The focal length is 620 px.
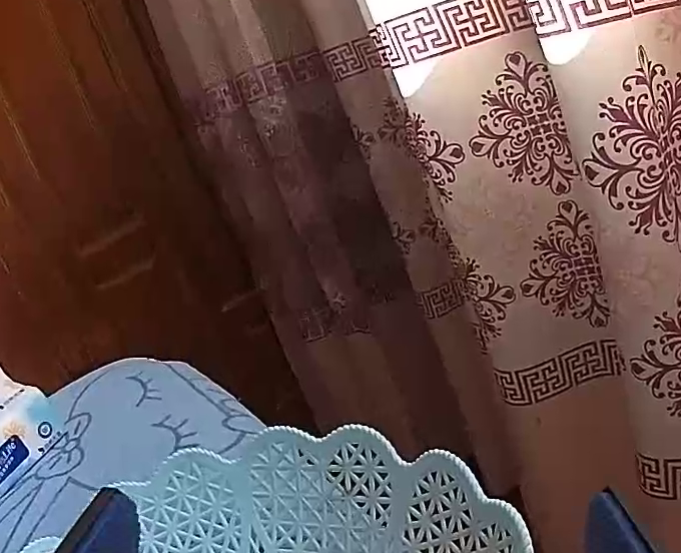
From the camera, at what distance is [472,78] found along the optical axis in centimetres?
56.6

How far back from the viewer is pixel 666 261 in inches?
15.43

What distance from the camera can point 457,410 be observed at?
105.3 cm

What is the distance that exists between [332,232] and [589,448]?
49.6 cm

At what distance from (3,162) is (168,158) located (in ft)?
1.235

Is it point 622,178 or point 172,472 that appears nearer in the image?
point 172,472

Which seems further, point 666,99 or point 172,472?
point 666,99

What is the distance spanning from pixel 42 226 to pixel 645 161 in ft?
4.021

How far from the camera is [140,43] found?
48.58 inches

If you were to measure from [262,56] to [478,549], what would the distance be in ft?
2.690

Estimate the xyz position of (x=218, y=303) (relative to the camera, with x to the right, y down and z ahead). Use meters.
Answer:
(-0.278, 0.059, 1.392)

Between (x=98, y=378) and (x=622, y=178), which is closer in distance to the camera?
(x=622, y=178)

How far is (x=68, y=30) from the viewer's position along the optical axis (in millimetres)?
1177

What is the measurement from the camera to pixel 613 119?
364 mm

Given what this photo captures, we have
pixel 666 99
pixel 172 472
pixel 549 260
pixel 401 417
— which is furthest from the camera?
pixel 401 417

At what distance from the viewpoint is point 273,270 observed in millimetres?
1034

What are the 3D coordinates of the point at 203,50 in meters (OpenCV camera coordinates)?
(-0.214, -0.357, 0.908)

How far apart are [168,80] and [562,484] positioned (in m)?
1.106

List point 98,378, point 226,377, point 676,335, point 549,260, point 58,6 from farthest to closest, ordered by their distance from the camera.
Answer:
point 226,377 → point 58,6 → point 549,260 → point 98,378 → point 676,335

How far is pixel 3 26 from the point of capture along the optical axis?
1126mm

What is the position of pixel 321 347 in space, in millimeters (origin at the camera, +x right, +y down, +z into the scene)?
(-32, 120, 1051)

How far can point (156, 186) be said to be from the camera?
1308mm

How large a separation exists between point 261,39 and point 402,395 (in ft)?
2.045
